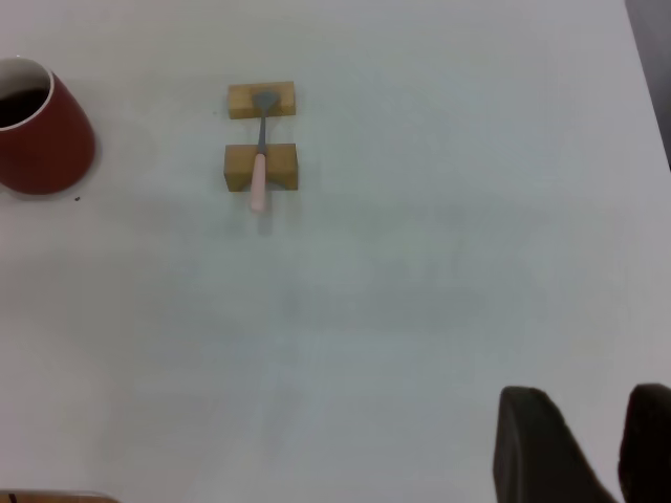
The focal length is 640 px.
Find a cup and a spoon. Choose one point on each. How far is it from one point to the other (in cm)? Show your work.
Cup: pixel (47, 140), depth ~ 51.4 cm
Spoon: pixel (264, 100), depth ~ 59.4 cm
Gap in the image plane ~ 17.3 cm
Depth gap = 59.4 - 51.4 = 8.0 cm
Distance = sqrt(gap in the image plane**2 + depth gap**2) = sqrt(17.3**2 + 8.0**2) = 19.1 cm
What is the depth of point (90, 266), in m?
0.527
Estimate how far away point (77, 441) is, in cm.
46.1
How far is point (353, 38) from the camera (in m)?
0.648
